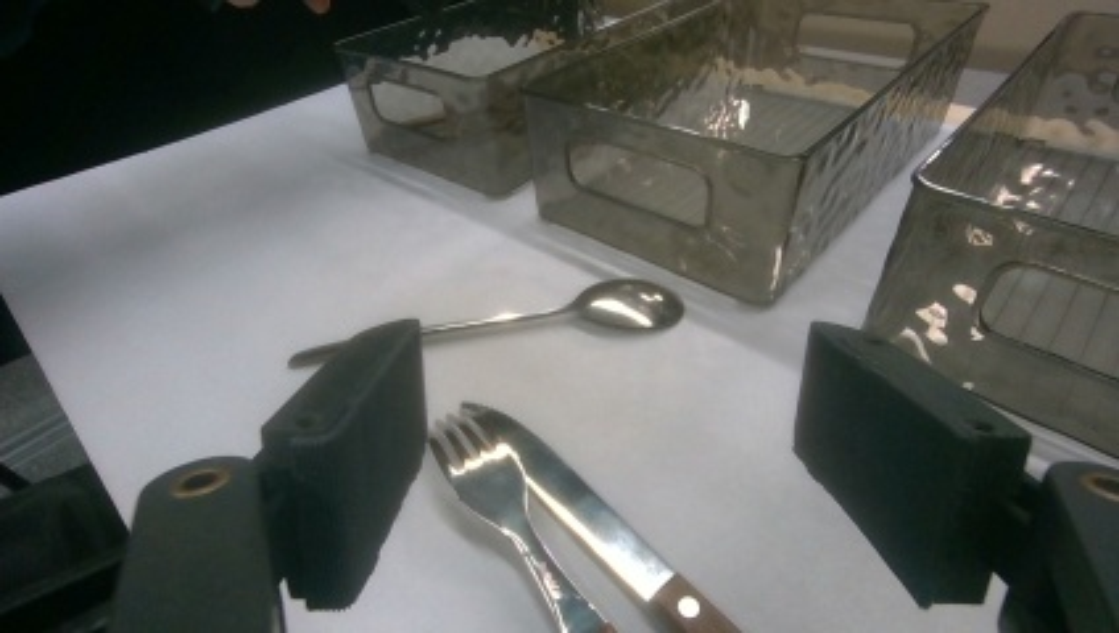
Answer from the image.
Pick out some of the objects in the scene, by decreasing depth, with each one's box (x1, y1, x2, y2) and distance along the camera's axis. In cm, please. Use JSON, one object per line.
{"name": "clear gray plastic bin", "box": [335, 0, 707, 195], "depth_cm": 34.2}
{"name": "silver spoon", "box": [288, 280, 684, 369], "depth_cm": 27.8}
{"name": "clear gray plastic bin", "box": [525, 0, 984, 303], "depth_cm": 23.0}
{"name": "knife", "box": [462, 404, 739, 633], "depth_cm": 19.9}
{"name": "silver fork", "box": [428, 414, 615, 633], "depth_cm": 19.3}
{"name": "clear gray plastic bin", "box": [866, 13, 1119, 456], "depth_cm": 18.5}

